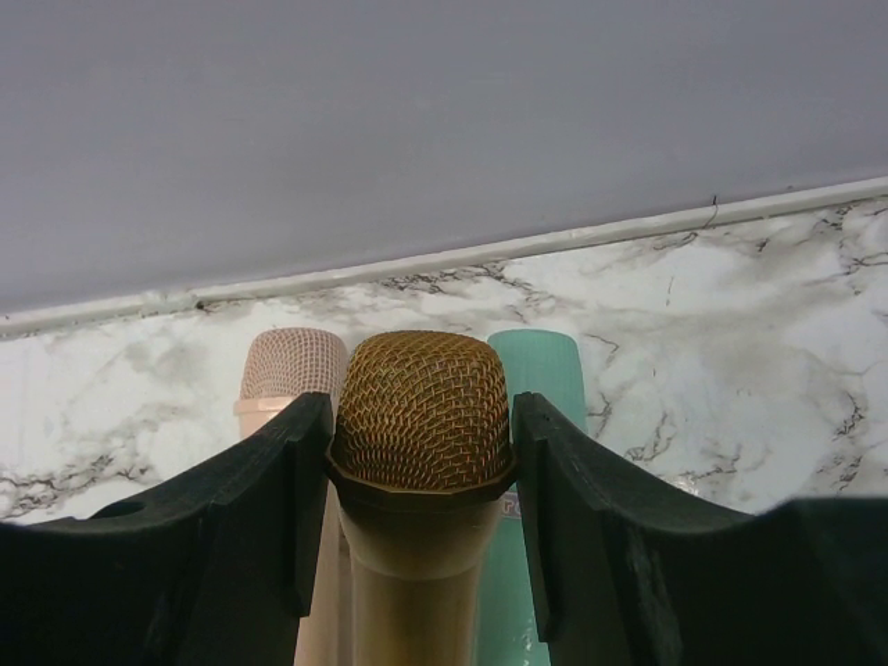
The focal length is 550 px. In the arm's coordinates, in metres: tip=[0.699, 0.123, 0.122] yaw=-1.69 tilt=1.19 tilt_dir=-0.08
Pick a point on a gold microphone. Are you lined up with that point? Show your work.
Gold microphone: pixel (421, 461)
Spot straight below the gripper: (425, 408)
Gap right in the image ≈ 0.002 m
Gap up in the image ≈ -0.016 m
Image right, in the arm's axes = (cos(yaw), sin(yaw)) = (cos(-1.69), sin(-1.69)) = (-0.119, -0.993)
Image up, in the arm's axes = (-sin(yaw), cos(yaw)) = (0.993, -0.119)
Move = gap right × image right + gap up × image up = 0.002 × (-0.119, -0.993) + (-0.016) × (0.993, -0.119) = (-0.016, 0.000) m
Goal = tip + move = (0.699, 0.123) + (-0.016, 0.000) = (0.683, 0.123) m
Distance to move = √((-0.016)² + 0.000²) = 0.016 m
Lined up (within 0.02 m)? 0.016 < 0.02, so yes
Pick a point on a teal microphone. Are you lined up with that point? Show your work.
Teal microphone: pixel (541, 360)
Spot straight below the gripper: (425, 408)
Gap right in the image ≈ 0.036 m
Gap up in the image ≈ 0.026 m
Image right, in the arm's axes = (cos(yaw), sin(yaw)) = (cos(-1.69), sin(-1.69)) = (-0.119, -0.993)
Image up, in the arm's axes = (-sin(yaw), cos(yaw)) = (0.993, -0.119)
Move = gap right × image right + gap up × image up = 0.036 × (-0.119, -0.993) + 0.026 × (0.993, -0.119) = (0.022, -0.039) m
Goal = tip + move = (0.699, 0.123) + (0.022, -0.039) = (0.721, 0.084) m
Distance to move = √(0.022² + (-0.039)²) = 0.045 m
Lined up (within 0.02 m)? 0.045 ≥ 0.02, so no
